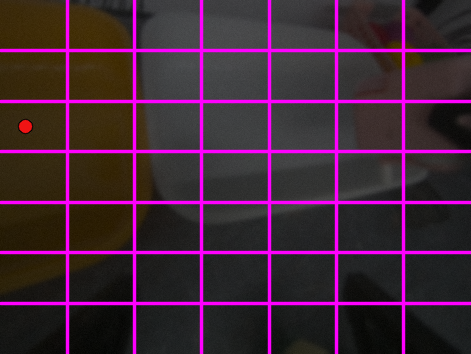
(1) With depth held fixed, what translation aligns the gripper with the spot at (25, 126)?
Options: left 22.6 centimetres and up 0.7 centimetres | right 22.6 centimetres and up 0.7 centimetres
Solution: left 22.6 centimetres and up 0.7 centimetres
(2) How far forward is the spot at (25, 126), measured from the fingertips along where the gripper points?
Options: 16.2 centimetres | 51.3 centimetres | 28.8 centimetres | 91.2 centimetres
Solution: 16.2 centimetres
